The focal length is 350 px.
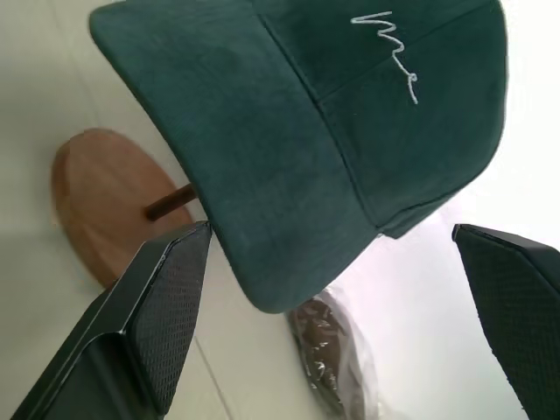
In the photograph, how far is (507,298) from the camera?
0.077 m

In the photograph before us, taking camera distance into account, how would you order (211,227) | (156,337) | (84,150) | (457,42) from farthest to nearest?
(84,150) > (457,42) > (211,227) > (156,337)

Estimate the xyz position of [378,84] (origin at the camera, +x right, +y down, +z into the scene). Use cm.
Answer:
(5.1, -6.2, 16.9)

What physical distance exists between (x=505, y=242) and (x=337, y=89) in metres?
0.107

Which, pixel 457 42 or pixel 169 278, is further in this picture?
pixel 457 42

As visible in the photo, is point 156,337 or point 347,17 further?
point 347,17

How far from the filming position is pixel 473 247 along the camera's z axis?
3.64 inches

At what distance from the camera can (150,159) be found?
304 mm

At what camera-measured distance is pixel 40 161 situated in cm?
20.1

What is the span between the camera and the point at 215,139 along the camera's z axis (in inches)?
5.22

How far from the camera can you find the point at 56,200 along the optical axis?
0.194m

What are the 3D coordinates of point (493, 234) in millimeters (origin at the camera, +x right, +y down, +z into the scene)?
(55, 6, 86)

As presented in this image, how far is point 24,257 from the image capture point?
0.161 m

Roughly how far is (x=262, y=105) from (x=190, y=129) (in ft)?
0.113

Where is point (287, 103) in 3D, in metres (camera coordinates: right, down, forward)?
(0.005, -0.047, 0.152)

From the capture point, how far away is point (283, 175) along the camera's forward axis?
0.481 feet

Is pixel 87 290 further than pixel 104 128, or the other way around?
pixel 104 128

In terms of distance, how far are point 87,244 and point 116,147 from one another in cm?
10.4

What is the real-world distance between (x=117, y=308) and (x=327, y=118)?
127 mm

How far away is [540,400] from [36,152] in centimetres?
24.7

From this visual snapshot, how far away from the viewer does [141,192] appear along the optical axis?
27.2cm

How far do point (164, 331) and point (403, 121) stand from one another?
0.516 ft

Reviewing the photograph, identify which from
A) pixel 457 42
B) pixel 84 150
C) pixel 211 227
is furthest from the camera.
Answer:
pixel 84 150
